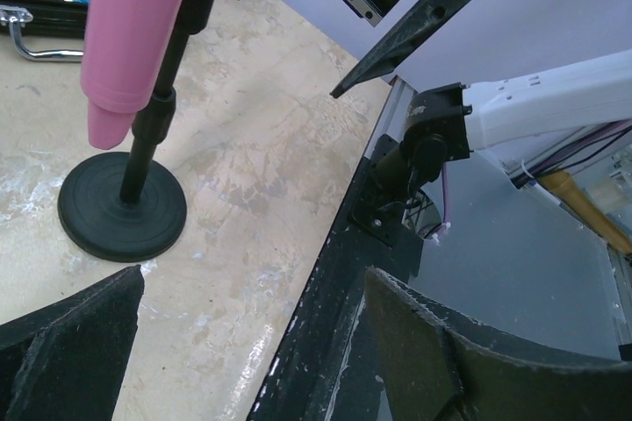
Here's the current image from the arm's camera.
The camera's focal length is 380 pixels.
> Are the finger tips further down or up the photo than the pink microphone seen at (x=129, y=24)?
Down.
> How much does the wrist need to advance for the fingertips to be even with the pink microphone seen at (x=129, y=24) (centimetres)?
6.9 centimetres.
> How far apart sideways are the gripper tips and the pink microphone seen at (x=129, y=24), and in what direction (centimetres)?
Left by 4.7 centimetres.
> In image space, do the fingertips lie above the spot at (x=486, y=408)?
Yes.
